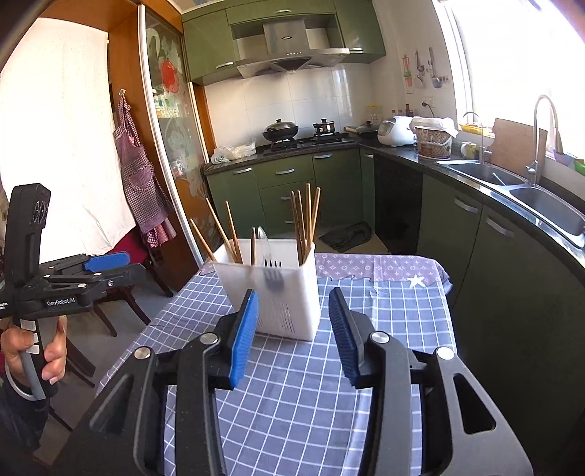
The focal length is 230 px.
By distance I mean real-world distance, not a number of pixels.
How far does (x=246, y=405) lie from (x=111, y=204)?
1224mm

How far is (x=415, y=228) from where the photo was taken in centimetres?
109.1

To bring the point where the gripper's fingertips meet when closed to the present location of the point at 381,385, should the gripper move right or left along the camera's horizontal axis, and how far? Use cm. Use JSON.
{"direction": "right", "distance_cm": 2.7}

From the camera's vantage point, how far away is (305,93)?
6.157 feet

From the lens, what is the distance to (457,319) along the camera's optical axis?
0.753 meters

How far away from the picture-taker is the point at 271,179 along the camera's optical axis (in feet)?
5.764

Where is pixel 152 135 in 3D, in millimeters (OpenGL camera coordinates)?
(-778, 598, -996)

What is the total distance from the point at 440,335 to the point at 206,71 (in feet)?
7.020

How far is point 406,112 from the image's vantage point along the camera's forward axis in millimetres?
1501

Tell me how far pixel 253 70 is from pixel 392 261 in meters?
1.975

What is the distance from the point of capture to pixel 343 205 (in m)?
1.921

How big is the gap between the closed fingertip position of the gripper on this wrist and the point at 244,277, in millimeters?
176

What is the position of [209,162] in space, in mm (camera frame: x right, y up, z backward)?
(-724, 709, -1844)

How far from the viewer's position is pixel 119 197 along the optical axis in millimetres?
1009

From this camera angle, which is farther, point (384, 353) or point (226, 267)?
point (226, 267)

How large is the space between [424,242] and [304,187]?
108.2 centimetres

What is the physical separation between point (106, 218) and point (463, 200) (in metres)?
1.618

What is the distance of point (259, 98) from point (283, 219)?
4.038 feet

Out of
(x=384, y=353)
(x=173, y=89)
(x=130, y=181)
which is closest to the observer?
(x=384, y=353)

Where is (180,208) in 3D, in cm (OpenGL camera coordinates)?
(-65.6, 19.7, -122.3)

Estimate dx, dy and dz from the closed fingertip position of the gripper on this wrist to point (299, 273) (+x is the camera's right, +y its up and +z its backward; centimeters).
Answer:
(1.0, -0.1, -13.2)

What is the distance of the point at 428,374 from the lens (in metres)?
0.060

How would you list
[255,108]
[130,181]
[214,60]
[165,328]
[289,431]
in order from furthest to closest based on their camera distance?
[255,108]
[214,60]
[130,181]
[165,328]
[289,431]

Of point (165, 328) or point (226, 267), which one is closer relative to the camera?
point (226, 267)

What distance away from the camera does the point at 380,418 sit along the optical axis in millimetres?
43

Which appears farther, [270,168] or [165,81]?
[270,168]

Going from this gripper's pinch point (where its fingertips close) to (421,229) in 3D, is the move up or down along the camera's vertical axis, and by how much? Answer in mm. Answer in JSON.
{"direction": "up", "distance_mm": 101}
